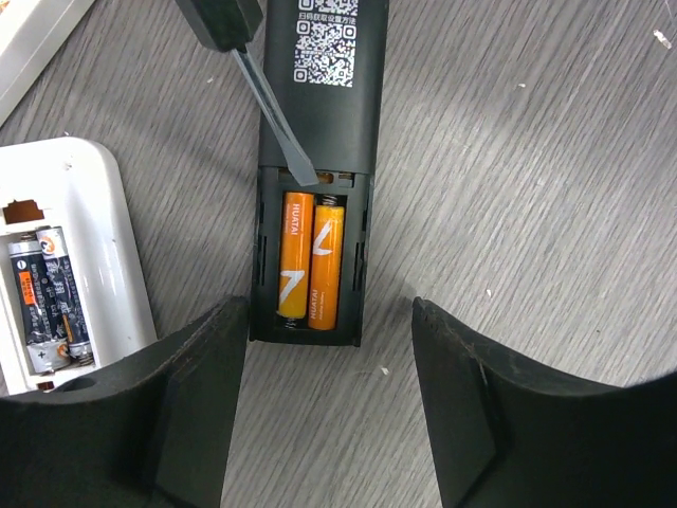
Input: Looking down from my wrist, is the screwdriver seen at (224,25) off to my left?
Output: yes
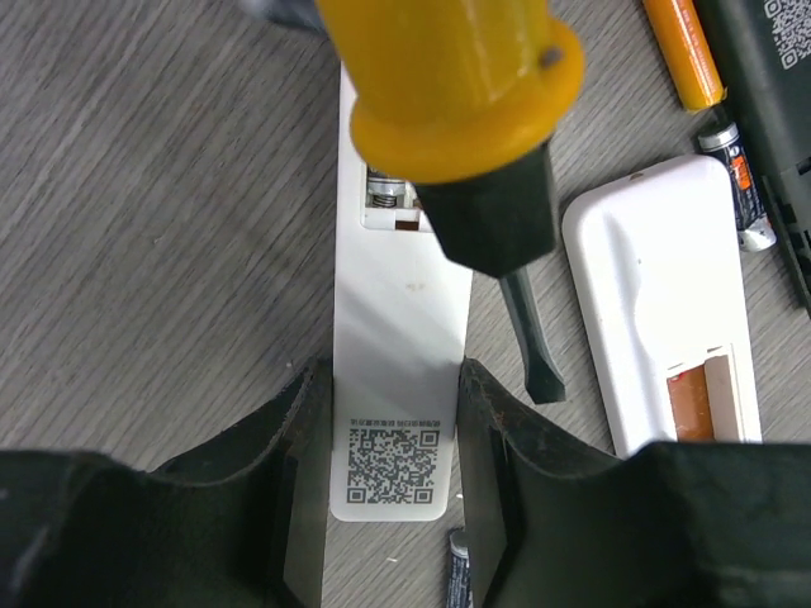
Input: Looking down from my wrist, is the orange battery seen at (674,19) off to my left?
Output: no
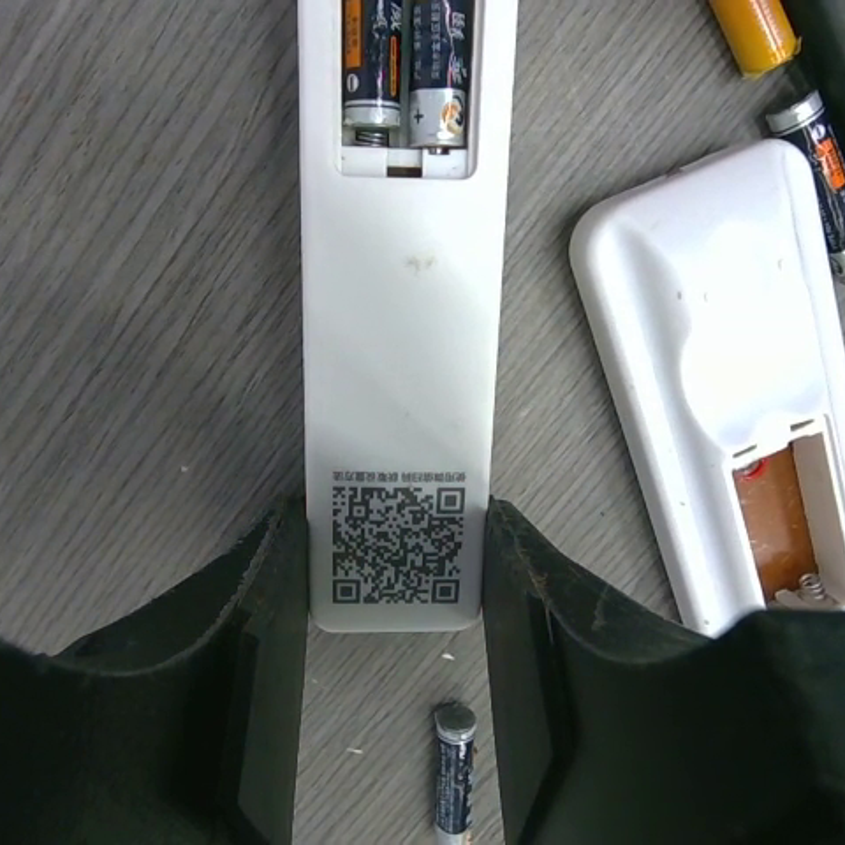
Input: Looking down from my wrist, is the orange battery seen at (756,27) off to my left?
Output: no
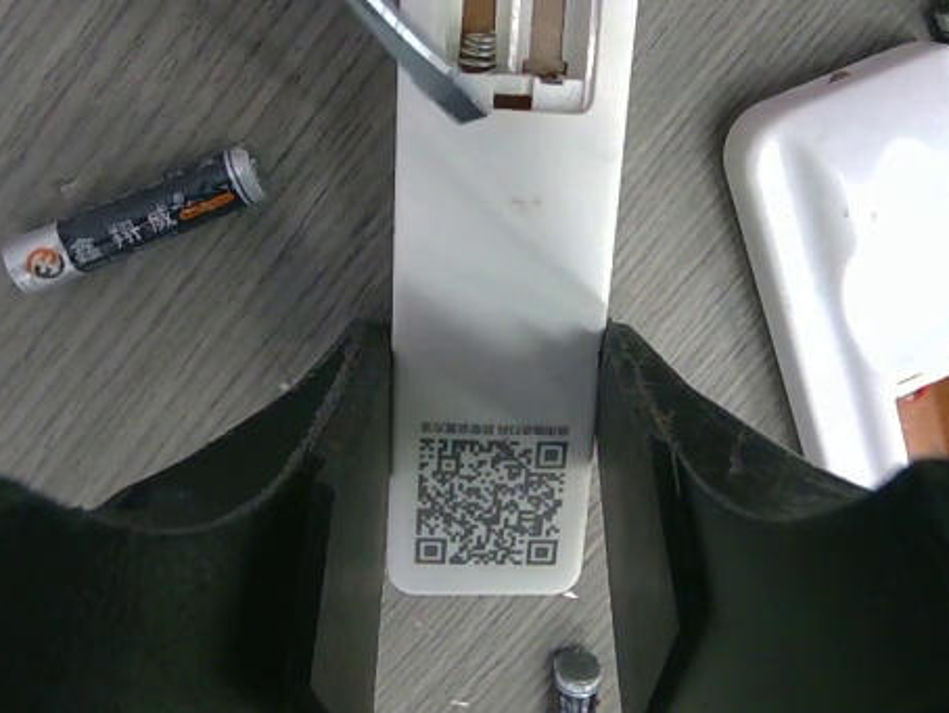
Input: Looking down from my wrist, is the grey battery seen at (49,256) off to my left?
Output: yes
